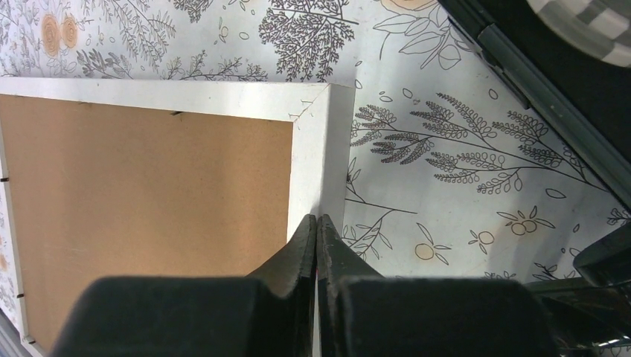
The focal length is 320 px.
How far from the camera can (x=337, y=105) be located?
0.482 ft

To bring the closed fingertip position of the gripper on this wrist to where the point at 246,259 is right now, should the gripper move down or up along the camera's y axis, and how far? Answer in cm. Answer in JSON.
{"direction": "down", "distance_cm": 2.8}

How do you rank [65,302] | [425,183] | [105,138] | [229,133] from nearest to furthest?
[425,183]
[229,133]
[105,138]
[65,302]

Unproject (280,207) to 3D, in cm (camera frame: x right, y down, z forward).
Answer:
(-2.0, 1.3, 16.7)

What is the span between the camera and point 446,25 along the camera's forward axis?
0.132m

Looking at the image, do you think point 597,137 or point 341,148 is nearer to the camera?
point 597,137

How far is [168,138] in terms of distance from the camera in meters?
0.212

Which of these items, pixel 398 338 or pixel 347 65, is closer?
pixel 398 338

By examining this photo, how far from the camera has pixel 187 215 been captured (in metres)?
0.214

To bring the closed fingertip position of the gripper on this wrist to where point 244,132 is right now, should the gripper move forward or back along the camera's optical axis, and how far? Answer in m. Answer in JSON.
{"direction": "forward", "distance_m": 0.025}

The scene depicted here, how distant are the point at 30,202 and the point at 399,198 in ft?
1.385

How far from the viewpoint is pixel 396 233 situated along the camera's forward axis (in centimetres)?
15.6

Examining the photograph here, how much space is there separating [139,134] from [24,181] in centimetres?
24.5

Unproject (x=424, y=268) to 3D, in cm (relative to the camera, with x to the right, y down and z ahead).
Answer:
(5.0, 4.1, 15.1)

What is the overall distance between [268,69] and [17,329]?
648 mm

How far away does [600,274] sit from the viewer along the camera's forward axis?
90 mm

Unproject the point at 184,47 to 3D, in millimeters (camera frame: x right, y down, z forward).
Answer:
(-91, -91, 217)

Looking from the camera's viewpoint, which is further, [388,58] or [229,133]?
[229,133]

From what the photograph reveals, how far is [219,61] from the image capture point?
0.662 feet

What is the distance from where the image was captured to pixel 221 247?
200mm

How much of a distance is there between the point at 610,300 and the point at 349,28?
0.469ft

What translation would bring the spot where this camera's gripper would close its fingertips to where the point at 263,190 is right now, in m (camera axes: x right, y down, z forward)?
(-0.028, -0.014, 0.023)

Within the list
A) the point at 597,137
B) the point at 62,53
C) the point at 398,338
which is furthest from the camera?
the point at 62,53

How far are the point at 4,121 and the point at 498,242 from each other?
488 millimetres

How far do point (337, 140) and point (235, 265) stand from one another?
10.2 cm

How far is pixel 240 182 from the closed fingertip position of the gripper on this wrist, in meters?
0.057

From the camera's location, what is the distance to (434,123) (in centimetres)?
14.0
